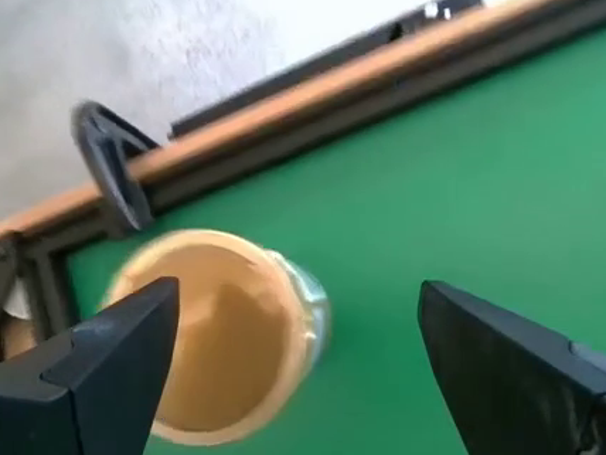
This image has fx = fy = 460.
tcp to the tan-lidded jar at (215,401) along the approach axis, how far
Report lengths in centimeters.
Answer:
0.6 cm
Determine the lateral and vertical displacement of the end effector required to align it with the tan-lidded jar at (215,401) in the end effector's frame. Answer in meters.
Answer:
0.021 m to the left; 0.034 m down
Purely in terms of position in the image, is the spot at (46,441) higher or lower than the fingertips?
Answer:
lower
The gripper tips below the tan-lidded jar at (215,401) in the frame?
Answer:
no
